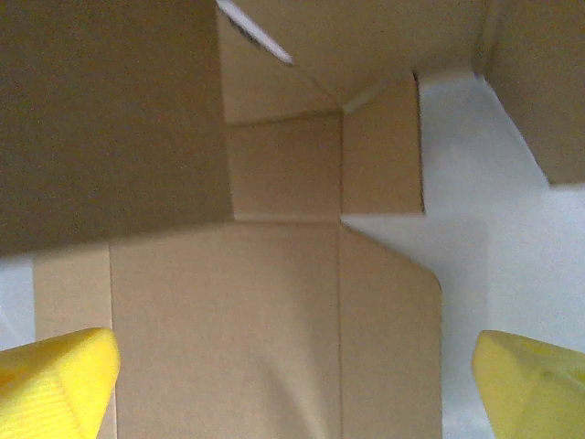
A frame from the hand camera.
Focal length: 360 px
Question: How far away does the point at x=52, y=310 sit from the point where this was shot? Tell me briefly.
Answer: Estimated at 24 cm.

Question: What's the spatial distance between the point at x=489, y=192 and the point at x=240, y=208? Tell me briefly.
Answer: It's about 11 cm.

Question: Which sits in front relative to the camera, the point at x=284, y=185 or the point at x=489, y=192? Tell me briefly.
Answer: The point at x=489, y=192 is closer to the camera.

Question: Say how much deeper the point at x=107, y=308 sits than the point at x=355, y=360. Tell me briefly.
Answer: Roughly 6 cm.

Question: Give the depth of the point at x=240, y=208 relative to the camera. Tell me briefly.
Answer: The camera is 18 cm from the point at x=240, y=208.

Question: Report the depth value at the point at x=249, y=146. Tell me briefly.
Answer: The camera is 18 cm from the point at x=249, y=146.

